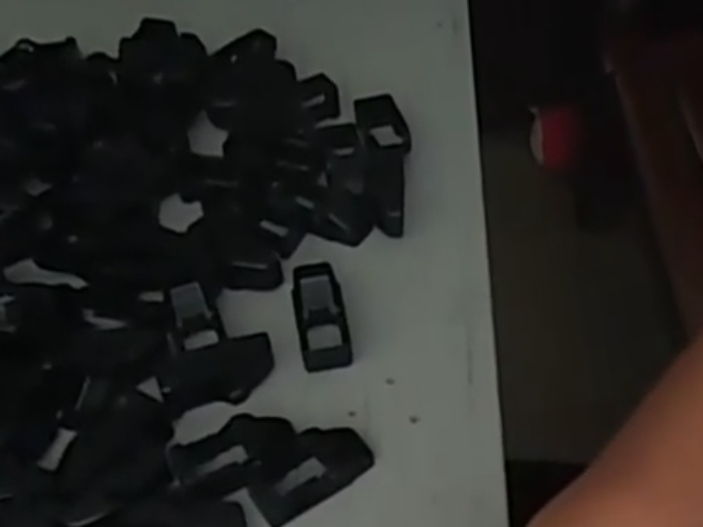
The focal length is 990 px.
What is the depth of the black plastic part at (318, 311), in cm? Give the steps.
Edges: (312, 264), (330, 369)
Real size ≈ 4.8 cm
Size in pixels = √((330 - 312)² + (369 - 264)²) = 107 px
Depth = focal length · real size / size in pixels = 990 · 4.8 / 107 = 44.4 cm
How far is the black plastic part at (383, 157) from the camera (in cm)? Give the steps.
Edges: (377, 95), (396, 237)
Real size ≈ 7.5 cm
Size in pixels = √((396 - 377)² + (237 - 95)²) = 143 px
Depth = focal length · real size / size in pixels = 990 · 7.5 / 143 = 51.9 cm
